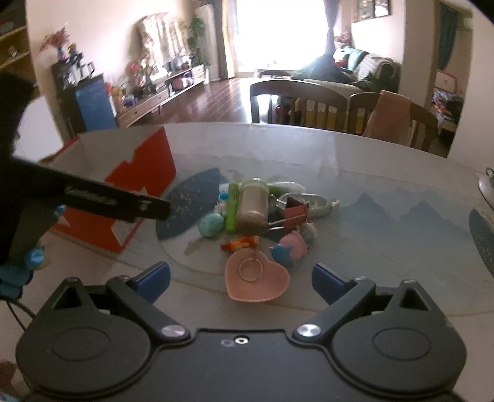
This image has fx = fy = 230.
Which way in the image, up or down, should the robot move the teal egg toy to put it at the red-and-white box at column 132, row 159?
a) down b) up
b
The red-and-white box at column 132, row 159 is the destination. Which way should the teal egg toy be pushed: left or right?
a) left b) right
a
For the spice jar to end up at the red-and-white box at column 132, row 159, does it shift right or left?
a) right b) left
b
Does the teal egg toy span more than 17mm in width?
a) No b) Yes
b
